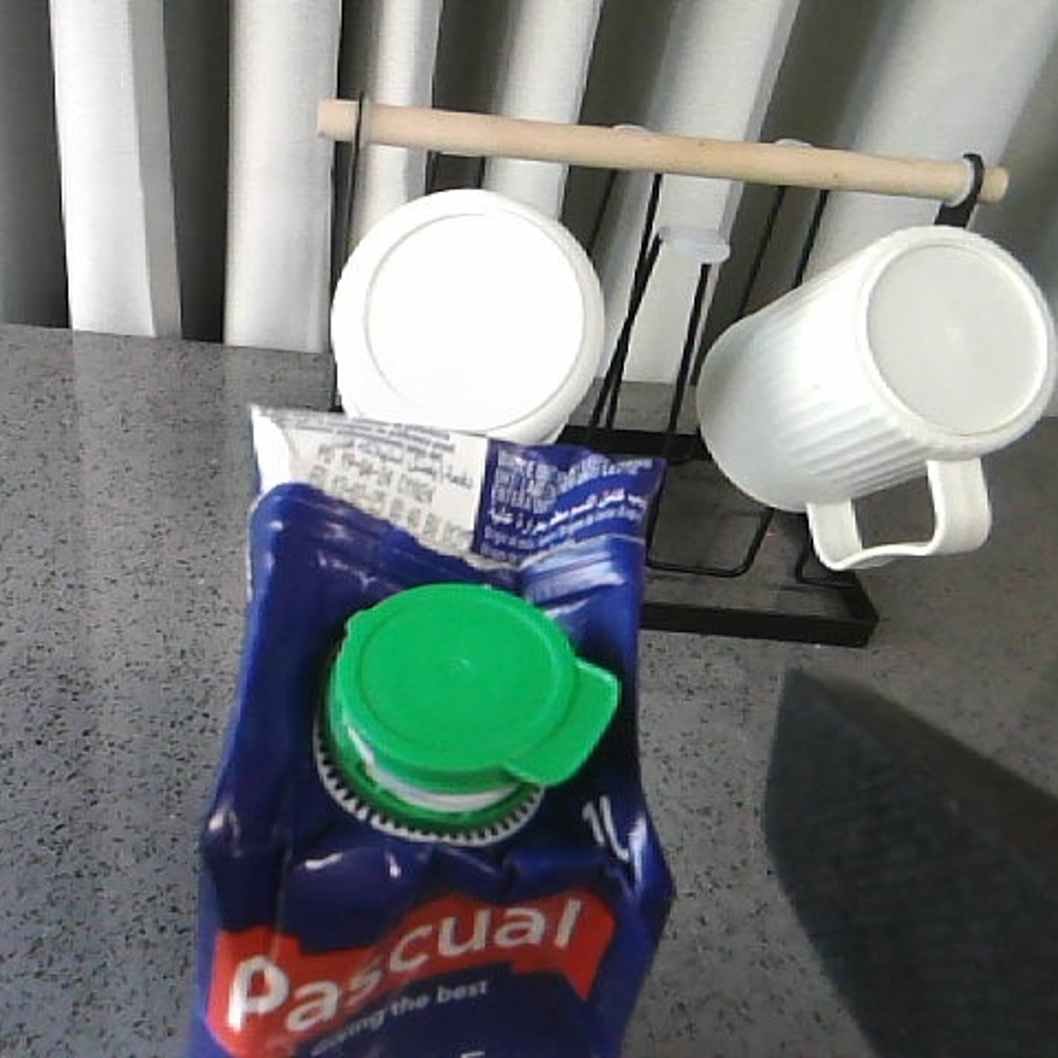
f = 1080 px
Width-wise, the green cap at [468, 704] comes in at 3.3 centimetres.
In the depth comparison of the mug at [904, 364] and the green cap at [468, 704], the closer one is the green cap.
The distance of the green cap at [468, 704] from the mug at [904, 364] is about 25.7 centimetres.
